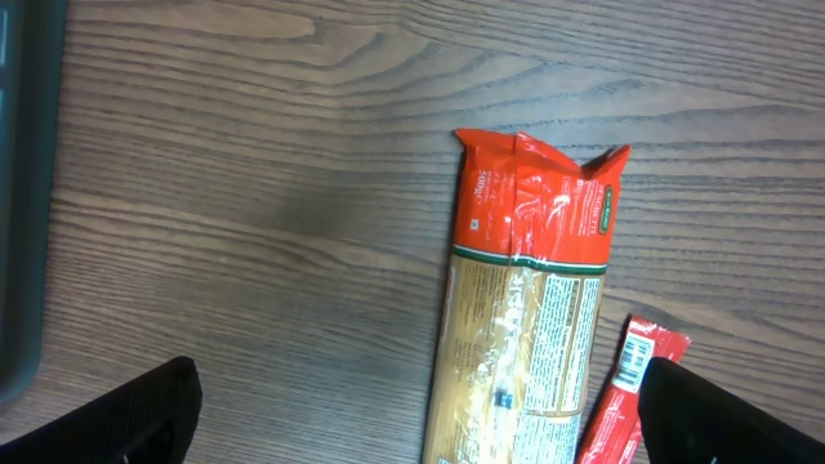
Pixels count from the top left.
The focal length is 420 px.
The Euclidean distance from the gripper fingertips to the pasta bag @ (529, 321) is 13.3 cm.
